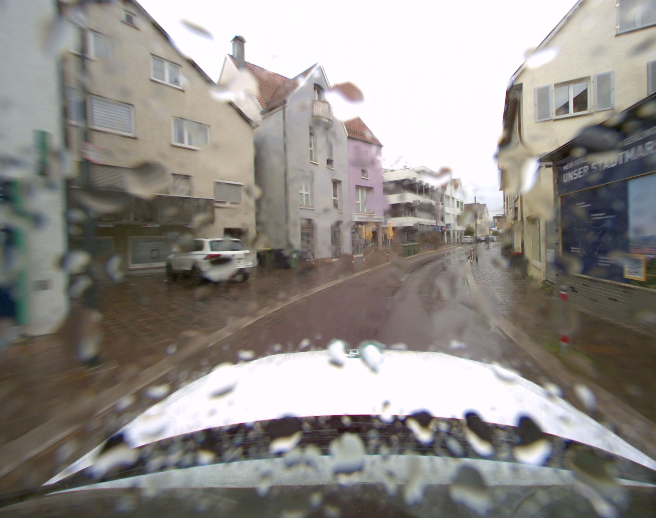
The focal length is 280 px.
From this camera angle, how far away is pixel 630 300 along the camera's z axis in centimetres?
444

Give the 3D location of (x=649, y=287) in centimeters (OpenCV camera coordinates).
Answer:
(506, 44, 406)

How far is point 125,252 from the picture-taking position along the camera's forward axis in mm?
12999

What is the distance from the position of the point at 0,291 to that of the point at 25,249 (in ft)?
2.10

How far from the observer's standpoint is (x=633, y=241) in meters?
4.31

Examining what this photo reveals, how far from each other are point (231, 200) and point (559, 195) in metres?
14.8

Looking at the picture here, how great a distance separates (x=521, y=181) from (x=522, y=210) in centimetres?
148

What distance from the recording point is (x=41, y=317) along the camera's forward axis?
5096 mm

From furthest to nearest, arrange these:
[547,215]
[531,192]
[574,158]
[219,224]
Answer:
1. [219,224]
2. [531,192]
3. [547,215]
4. [574,158]

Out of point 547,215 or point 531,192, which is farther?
point 531,192

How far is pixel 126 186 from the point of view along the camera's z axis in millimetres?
12983

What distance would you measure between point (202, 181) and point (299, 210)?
17.0 ft

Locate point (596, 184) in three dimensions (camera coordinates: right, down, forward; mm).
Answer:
(5234, -1425, 5021)

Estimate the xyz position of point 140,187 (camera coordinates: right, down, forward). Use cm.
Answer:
(-732, -279, 1174)

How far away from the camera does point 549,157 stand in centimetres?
644

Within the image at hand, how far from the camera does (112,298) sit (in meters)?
8.04

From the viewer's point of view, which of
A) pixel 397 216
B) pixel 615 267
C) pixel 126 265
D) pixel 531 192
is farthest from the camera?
pixel 397 216

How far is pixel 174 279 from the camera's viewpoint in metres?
11.8

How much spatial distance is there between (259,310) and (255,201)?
1186 centimetres

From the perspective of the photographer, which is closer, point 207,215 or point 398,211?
point 207,215

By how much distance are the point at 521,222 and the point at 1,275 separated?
58.1ft

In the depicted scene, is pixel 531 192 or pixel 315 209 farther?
pixel 315 209

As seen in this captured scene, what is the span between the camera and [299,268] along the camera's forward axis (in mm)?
15156
